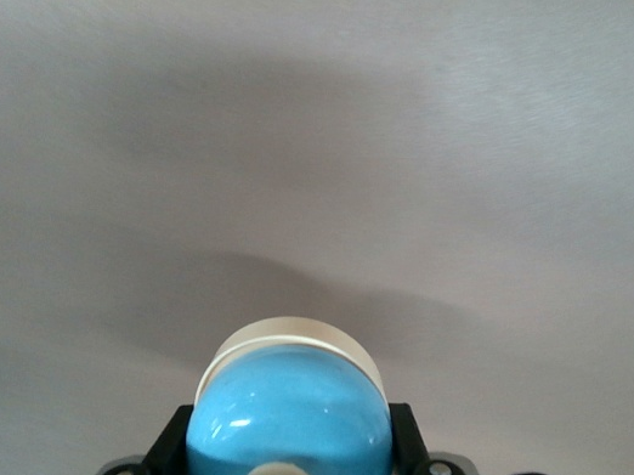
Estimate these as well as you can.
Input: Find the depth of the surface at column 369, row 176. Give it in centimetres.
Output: 18.9 centimetres
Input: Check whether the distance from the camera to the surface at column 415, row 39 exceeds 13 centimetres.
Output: yes
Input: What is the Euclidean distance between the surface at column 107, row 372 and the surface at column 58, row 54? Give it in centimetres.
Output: 14.2 centimetres
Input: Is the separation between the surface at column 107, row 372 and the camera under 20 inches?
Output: yes
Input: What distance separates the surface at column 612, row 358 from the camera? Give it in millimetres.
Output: 203 millimetres
